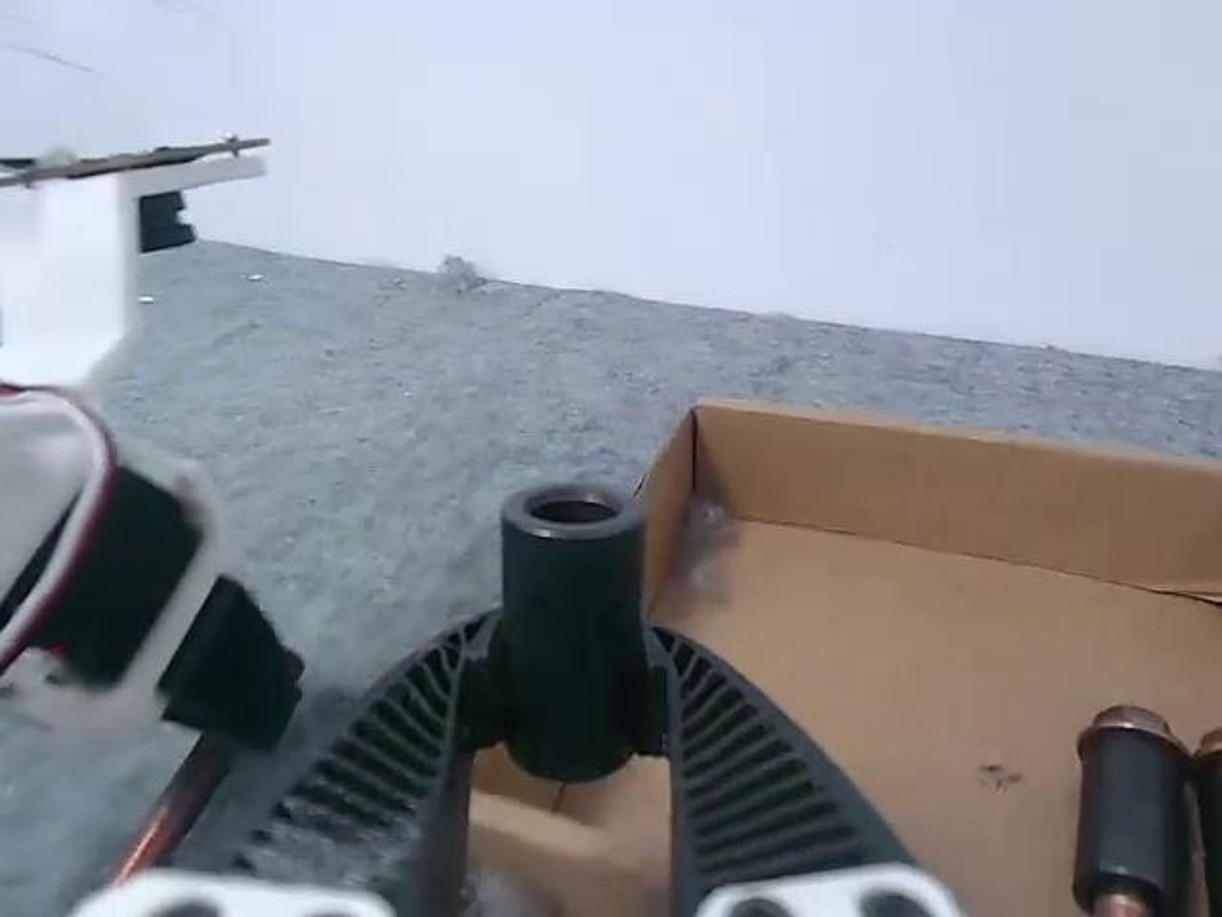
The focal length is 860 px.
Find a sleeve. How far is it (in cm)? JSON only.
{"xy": [569, 619], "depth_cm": 10.5}
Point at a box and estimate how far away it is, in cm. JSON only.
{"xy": [917, 633], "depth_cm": 23.7}
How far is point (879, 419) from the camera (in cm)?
25.0
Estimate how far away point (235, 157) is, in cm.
18.2
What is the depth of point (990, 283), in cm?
38.1
